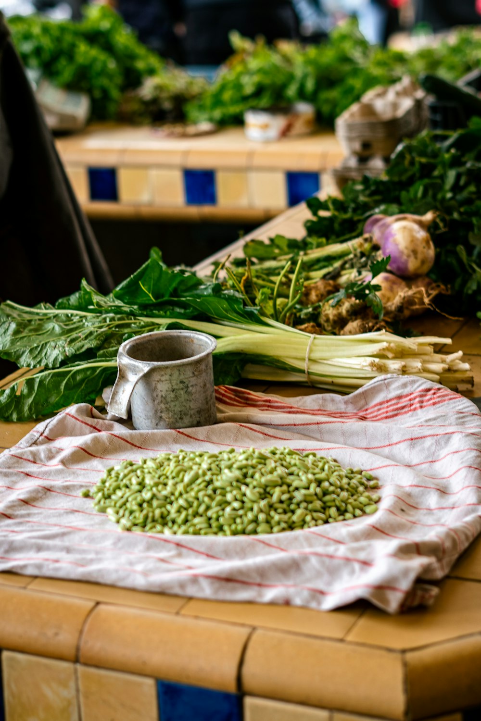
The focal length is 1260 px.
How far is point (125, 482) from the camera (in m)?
1.366
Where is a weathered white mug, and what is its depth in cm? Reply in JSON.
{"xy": [165, 380], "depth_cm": 143.6}
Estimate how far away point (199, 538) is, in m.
1.303
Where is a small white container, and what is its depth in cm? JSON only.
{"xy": [279, 122], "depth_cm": 265.8}
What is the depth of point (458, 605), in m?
1.247
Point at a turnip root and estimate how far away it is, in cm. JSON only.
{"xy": [404, 242], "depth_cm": 167.1}
